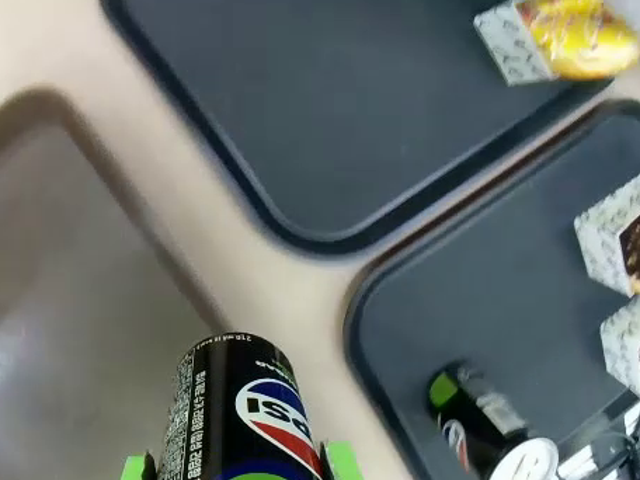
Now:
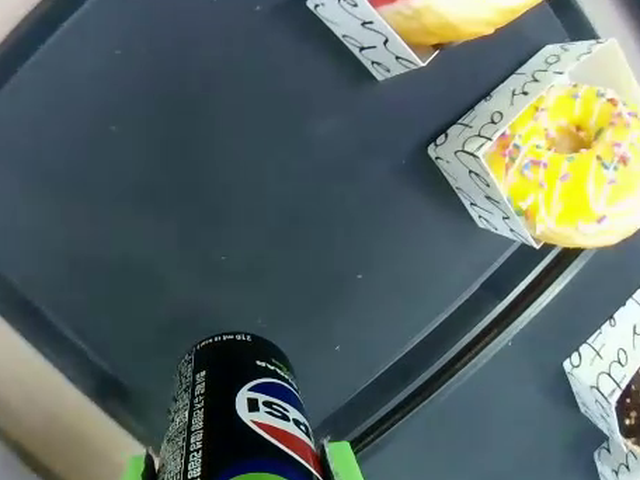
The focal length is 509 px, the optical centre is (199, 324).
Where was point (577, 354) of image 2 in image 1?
[586, 213]
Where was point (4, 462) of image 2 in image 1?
[99, 218]
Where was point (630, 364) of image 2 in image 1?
[629, 217]
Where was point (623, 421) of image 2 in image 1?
[627, 259]
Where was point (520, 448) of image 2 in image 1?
[539, 292]
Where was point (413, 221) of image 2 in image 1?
[461, 67]
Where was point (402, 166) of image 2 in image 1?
[455, 28]
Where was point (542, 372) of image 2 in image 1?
[557, 222]
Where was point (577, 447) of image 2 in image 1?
[586, 311]
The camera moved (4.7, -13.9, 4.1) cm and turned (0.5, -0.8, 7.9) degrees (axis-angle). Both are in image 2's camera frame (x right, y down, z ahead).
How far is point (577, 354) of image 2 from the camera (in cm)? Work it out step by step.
Same point in image 1: (586, 213)
Lens distortion: too large to triangulate
Depth ≈ 25.5 cm
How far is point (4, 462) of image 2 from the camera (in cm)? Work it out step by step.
Same point in image 1: (99, 218)
Lens distortion: too large to triangulate
Depth ≈ 28.0 cm
